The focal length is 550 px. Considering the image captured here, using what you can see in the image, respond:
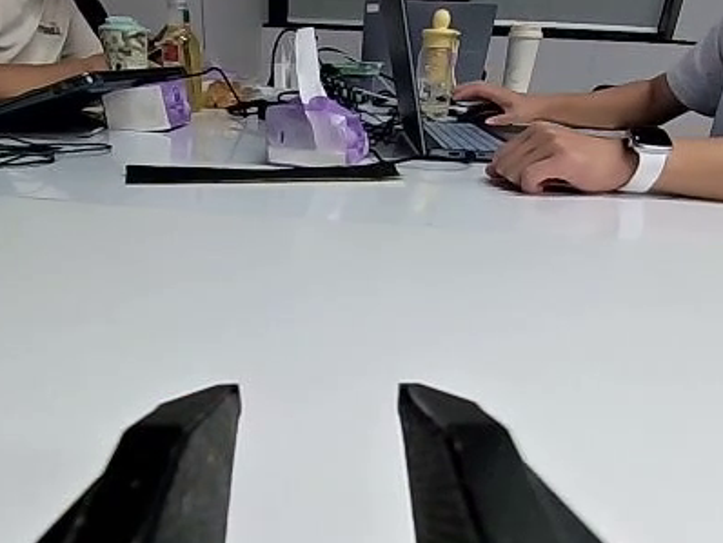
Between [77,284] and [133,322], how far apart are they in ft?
0.210

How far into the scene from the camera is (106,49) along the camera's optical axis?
3.538 feet

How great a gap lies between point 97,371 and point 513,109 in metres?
1.011

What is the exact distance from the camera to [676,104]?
3.384 feet

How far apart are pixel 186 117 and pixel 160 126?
0.087 meters

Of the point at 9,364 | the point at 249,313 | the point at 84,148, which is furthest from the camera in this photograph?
the point at 84,148

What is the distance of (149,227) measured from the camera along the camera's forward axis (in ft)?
1.350

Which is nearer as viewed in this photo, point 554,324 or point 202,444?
point 202,444

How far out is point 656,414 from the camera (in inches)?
8.72

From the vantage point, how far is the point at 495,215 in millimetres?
516

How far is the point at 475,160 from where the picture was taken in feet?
2.468

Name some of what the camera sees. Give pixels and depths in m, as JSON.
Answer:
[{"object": "laptop", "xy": [407, 60], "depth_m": 0.755}, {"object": "purple tissue box", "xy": [318, 131], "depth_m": 0.639}]

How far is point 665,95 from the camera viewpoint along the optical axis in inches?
40.85

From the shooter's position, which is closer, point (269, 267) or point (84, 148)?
point (269, 267)

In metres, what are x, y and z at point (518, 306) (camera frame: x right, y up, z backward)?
(0.090, -0.020, -0.320)

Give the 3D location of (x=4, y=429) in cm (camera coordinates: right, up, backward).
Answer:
(-12.5, -5.5, -18.3)

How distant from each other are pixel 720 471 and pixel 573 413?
0.052 m

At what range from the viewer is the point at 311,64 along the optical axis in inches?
26.16
